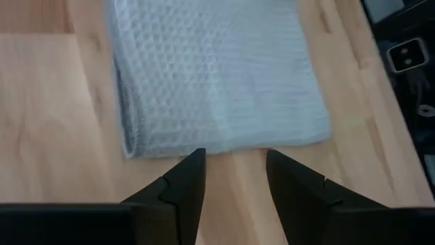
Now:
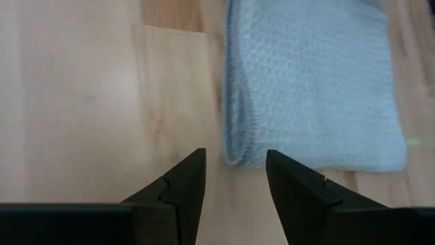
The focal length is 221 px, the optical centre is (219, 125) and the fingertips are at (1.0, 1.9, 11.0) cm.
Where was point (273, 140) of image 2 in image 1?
[168, 130]
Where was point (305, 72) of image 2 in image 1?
[206, 61]
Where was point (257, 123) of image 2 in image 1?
[147, 116]
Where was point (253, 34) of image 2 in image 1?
[136, 33]
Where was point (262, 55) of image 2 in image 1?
[151, 51]
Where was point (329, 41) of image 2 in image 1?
[232, 25]
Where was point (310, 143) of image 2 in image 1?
[217, 127]
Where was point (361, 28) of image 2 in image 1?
[269, 10]
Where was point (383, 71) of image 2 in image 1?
[298, 49]
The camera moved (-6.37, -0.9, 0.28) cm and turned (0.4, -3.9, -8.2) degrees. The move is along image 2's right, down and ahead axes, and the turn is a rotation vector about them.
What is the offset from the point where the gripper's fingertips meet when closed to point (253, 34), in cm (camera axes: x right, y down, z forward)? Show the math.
Match in image 1: (136, 33)
Lens distortion: small
Corrected for the turn = (136, 33) rotated by (-0.4, 3.9, 8.2) degrees = (166, 27)
Disparity in x = 166 - 253 = -87 px
Pixels from centre = 166 - 219 = -53 px
Depth = (focal length · move right - pixels from centre · move ahead) / disparity = (221 · (-6.37) - (-53) · 0.28) / (-87) = (-1407.77 - (-14.84)) / (-87) = -1392.93 / (-87) = 16.0 cm
Right of the camera = (x - centre x) · depth / focal length = (253 - 219) · 16.0 / 221 = 2.5 cm
Down from the camera = (y - centre y) · depth / focal length = (34 - 125) · 16.0 / 221 = -6.6 cm
From the fingertips = (right, down, depth) - fingertips = (2.5, -6.6, 16.0) - (1.0, 1.9, 11.0) = (1.5, -8.5, 5.0) cm
Between the fingers? no
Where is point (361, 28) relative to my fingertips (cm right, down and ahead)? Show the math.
Match in image 1: (269, 10)
Lens distortion: small
Corrected for the turn = (269, 10) rotated by (-0.4, 3.9, 8.2) degrees = (301, 19)
Disparity in x = 301 - 361 = -60 px
Pixels from centre = 301 - 219 = 82 px
Depth = (focal length · move right - pixels from centre · move ahead) / disparity = (221 · (-6.37) - 82 · 0.28) / (-60) = (-1407.77 - 22.96) / (-60) = -1430.73 / (-60) = 23.8 cm
Right of the camera ≈ 15.5 cm
Down from the camera ≈ -10.5 cm
From the fingertips = (right, down, depth) - fingertips = (15.5, -10.5, 23.8) - (1.0, 1.9, 11.0) = (14.5, -12.4, 12.8) cm
Between the fingers? no
